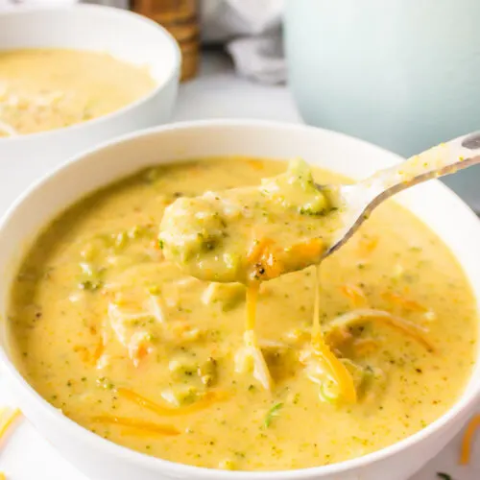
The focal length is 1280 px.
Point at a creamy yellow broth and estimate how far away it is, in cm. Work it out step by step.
Location: (196, 347)
Edge pixels: (12, 312), (472, 354)
Apparent span = √((472 − 12)² + (354 − 312)²) = 462 px
Actual span ≈ 13.9 cm
Depth = focal length × actual span / apparent span = 1280 × 13.9 / 462 = 38.5 cm
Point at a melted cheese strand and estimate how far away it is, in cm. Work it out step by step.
Location: (328, 354)
Edge pixels: (317, 265), (347, 401)
Apparent span = √((347 − 317)² + (401 − 265)²) = 139 px
Actual span ≈ 4.0 cm
Depth = focal length × actual span / apparent span = 1280 × 4.0 / 139 = 36.8 cm
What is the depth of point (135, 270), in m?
0.405
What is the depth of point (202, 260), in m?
0.374
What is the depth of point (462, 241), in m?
0.414
